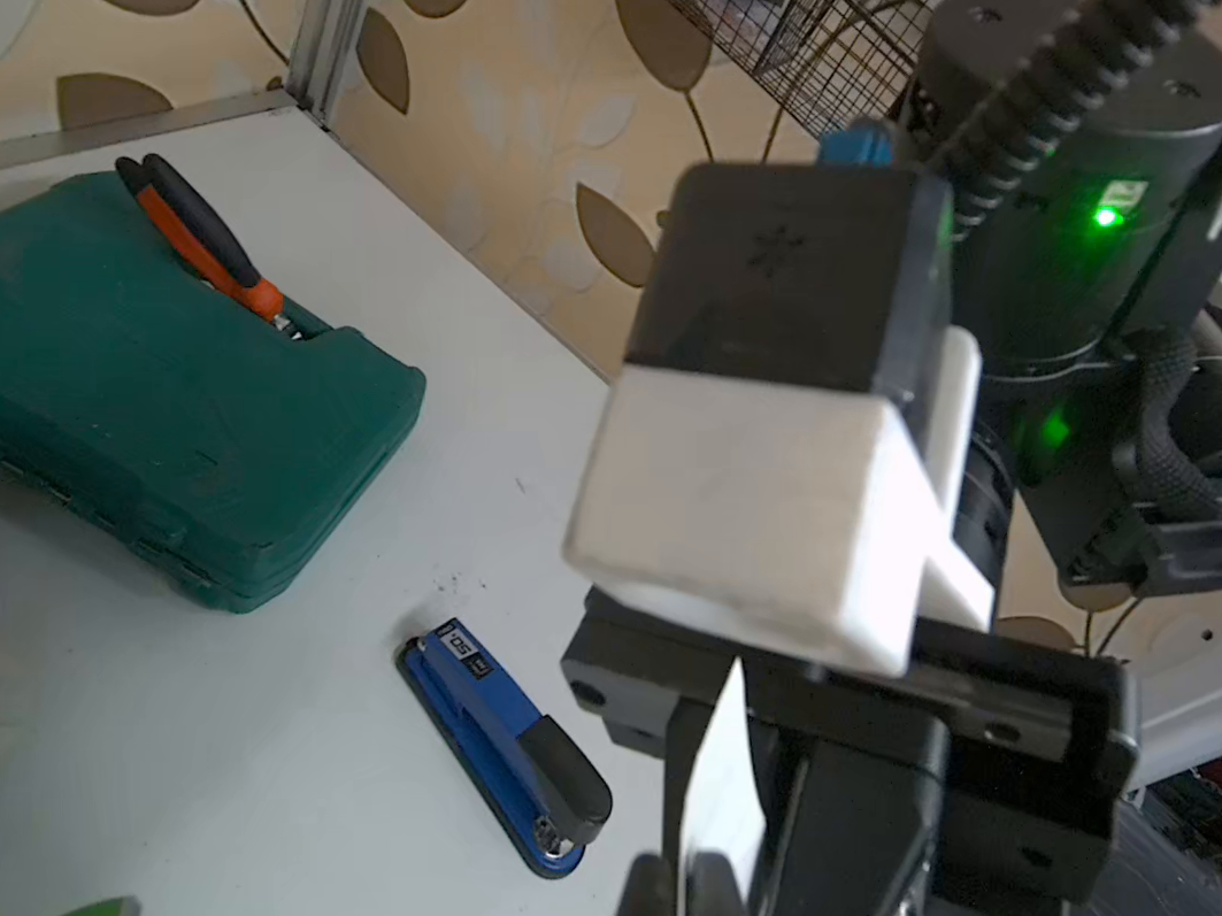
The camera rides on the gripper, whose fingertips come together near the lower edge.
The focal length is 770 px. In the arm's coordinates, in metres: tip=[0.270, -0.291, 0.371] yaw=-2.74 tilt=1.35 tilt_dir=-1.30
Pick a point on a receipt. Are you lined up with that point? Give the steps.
Receipt: at (717, 760)
Where the gripper would land if lowered straight down: below the image
Offset right in the image ≈ -0.002 m
Offset up in the image ≈ 0.011 m
Image right, in the arm's axes = (cos(yaw), sin(yaw)) = (cos(-2.74), sin(-2.74)) = (-0.920, -0.391)
Image up, in the arm's axes = (-sin(yaw), cos(yaw)) = (0.391, -0.920)
Move = offset right × image right + offset up × image up = -0.002 × (-0.920, -0.391) + 0.011 × (0.391, -0.920) = (0.006, -0.009) m
New position = tip + move = (0.270, -0.291) + (0.006, -0.009) = (0.276, -0.300) m
Length of the move = √(0.006² + (-0.009)²) = 0.011 m
Lined up (within 0.02 m)? 0.011 < 0.02, so yes
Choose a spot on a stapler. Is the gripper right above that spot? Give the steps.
Stapler: at (506, 772)
Where the gripper would land if lowered straight down: below the image
Offset right in the image ≈ 0.080 m
Offset up in the image ≈ 0.183 m
Image right, in the arm's axes = (cos(yaw), sin(yaw)) = (cos(-2.74), sin(-2.74)) = (-0.920, -0.391)
Image up, in the arm's axes = (-sin(yaw), cos(yaw)) = (0.391, -0.920)
Move = offset right × image right + offset up × image up = 0.080 × (-0.920, -0.391) + 0.183 × (0.391, -0.920) = (-0.002, -0.200) m
New position = tip + move = (0.270, -0.291) + (-0.002, -0.200) = (0.268, -0.491) m
Length of the move = √((-0.002)² + (-0.200)²) = 0.200 m
Lined up (within 0.02 m)? 0.200 ≥ 0.02, so no
